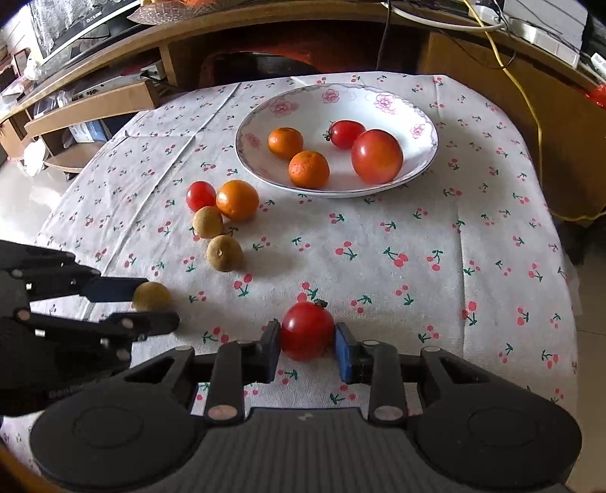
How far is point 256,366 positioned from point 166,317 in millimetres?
103

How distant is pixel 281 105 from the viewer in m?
0.272

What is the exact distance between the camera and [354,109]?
0.277 m

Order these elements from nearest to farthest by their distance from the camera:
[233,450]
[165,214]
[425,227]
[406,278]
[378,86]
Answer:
[233,450]
[406,278]
[425,227]
[165,214]
[378,86]

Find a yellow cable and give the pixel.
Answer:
(532, 111)

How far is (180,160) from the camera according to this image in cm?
28.2

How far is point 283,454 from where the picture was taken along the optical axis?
0.045m

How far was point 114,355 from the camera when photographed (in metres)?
0.106

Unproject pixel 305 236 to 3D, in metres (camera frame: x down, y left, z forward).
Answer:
(-0.021, 0.000, 0.212)

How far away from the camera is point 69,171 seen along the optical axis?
59.9cm

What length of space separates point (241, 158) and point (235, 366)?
0.604ft

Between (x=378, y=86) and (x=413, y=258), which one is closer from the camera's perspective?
(x=413, y=258)

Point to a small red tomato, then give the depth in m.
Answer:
(306, 330), 0.134 m

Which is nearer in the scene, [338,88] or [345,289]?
[345,289]

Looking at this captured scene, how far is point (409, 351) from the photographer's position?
16.0cm

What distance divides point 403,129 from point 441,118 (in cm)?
8.2

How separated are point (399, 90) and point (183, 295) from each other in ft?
1.106

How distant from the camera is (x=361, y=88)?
0.881 ft

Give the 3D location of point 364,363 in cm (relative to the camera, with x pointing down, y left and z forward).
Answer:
(3.6, -2.1, 9.6)
